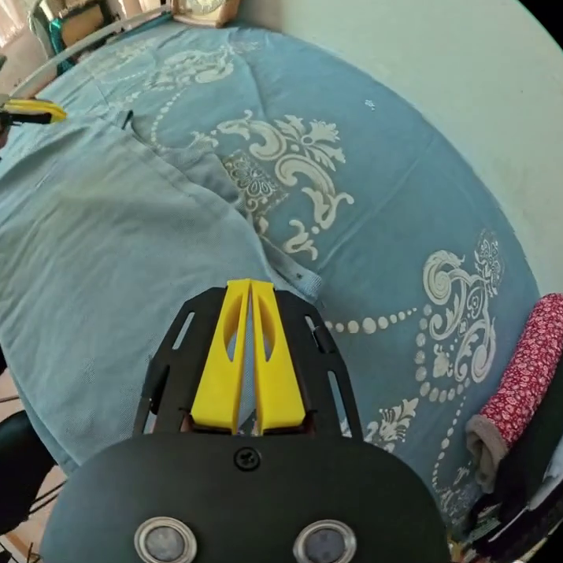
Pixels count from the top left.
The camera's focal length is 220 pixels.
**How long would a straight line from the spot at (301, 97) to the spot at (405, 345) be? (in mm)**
575 mm

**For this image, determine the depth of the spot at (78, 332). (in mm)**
240 mm

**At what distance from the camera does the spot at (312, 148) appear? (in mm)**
395 mm

